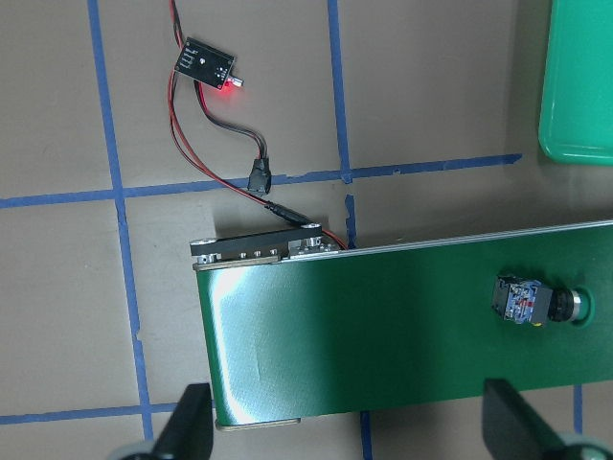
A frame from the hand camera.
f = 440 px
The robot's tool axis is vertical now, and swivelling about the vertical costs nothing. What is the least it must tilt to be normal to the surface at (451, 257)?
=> 1 degree
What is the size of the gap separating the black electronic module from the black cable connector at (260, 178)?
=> 7.5 cm
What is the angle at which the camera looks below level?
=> 84 degrees
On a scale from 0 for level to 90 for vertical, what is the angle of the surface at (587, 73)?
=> 1 degree
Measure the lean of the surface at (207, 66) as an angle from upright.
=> 84 degrees
